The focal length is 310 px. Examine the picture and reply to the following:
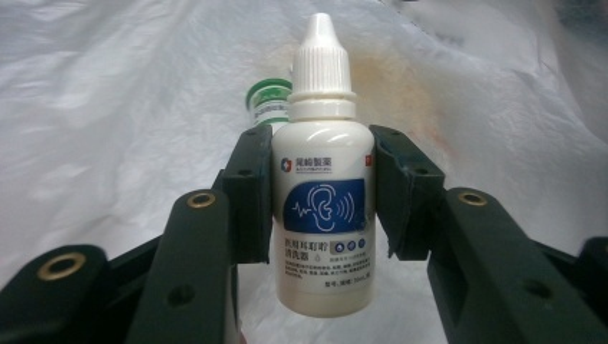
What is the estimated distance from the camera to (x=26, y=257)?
0.163m

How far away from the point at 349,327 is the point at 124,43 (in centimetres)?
28.7

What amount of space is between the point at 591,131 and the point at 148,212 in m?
0.339

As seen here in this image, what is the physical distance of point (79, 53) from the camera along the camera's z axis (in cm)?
26.0

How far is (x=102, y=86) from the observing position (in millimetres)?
239

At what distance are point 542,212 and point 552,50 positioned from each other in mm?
216

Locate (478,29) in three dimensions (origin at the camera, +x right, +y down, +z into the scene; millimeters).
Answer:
(185, -153, 330)

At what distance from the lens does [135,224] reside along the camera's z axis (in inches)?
7.03

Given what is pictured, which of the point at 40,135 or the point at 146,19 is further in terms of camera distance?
the point at 146,19

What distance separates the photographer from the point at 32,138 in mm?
207

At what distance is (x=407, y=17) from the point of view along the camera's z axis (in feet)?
1.096

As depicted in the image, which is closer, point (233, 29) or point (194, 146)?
point (194, 146)

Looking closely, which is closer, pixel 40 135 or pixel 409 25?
pixel 40 135

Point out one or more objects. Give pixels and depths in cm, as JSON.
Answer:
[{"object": "white dropper bottle", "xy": [323, 214], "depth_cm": 8.9}]

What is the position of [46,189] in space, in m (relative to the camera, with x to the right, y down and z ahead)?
(-0.155, 0.010, 0.186)

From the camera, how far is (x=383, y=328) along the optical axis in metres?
0.156

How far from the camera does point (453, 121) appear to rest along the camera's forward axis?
0.248m

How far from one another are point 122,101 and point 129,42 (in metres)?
0.075
